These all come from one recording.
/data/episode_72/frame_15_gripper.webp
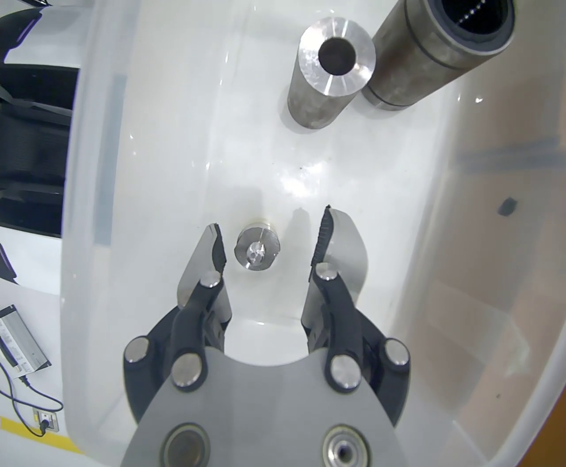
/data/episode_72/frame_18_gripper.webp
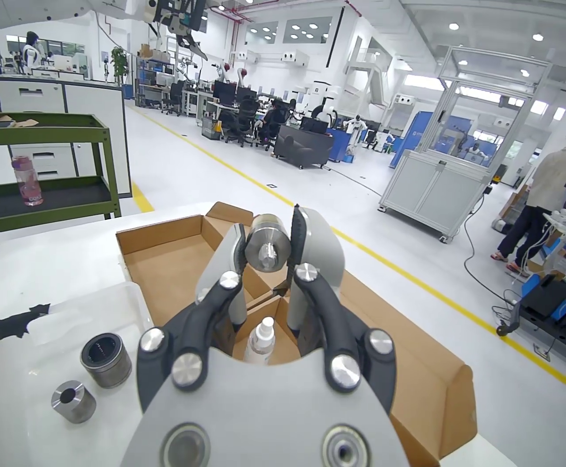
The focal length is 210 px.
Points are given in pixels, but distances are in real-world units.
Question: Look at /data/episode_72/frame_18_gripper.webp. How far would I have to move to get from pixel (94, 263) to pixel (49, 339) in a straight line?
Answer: That's roughly 21.6 centimetres.

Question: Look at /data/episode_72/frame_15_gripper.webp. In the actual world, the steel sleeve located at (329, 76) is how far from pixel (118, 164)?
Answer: Estimated: 15.3 centimetres.

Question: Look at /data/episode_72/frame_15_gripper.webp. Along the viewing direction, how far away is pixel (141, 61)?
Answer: Looks like 13.9 centimetres.

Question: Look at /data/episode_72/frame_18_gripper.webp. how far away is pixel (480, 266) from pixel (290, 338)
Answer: Approximately 275.7 centimetres.

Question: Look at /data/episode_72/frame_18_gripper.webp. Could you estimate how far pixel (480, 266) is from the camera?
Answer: About 211.1 centimetres from the camera.

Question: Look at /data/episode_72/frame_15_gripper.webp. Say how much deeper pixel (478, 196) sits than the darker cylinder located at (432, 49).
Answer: That's about 4.1 centimetres.

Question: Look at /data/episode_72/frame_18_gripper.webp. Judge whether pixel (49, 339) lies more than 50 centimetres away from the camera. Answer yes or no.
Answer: No.

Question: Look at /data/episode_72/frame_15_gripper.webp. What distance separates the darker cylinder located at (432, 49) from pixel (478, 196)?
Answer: Around 9.3 centimetres.

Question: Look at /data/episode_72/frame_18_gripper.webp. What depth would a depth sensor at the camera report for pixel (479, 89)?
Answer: Somewhere near 201.9 centimetres.

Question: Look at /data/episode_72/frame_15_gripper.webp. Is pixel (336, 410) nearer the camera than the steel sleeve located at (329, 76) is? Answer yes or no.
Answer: Yes.

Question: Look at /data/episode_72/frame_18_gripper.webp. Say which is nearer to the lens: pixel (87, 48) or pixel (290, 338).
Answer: Closer: pixel (290, 338)

